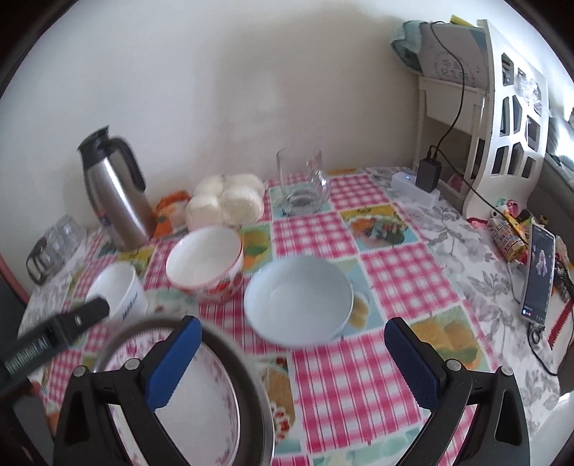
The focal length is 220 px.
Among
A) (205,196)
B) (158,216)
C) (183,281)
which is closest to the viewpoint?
(183,281)

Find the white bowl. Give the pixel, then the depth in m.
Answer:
(118,290), 0.292 m

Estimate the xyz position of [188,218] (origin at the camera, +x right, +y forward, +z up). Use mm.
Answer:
(-184, 363, 62)

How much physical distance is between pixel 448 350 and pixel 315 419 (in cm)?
17.5

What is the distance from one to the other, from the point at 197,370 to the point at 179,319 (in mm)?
57

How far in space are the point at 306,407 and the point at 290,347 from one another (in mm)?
73

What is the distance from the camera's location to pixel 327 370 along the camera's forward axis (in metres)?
0.212

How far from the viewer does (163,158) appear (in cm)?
46.7

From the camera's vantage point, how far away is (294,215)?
0.413 meters

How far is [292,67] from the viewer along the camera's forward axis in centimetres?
37.8

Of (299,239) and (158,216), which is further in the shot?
(158,216)

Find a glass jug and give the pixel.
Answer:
[303, 186]

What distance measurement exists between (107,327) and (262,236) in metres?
0.295

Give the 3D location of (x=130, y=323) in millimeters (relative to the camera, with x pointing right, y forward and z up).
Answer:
(-190, 201, -84)

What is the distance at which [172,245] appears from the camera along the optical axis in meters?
0.390

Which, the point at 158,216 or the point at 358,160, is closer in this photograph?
the point at 158,216

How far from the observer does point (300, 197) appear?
15.41 inches

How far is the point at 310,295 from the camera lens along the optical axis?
0.252 metres

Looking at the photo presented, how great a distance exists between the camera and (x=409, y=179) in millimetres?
427
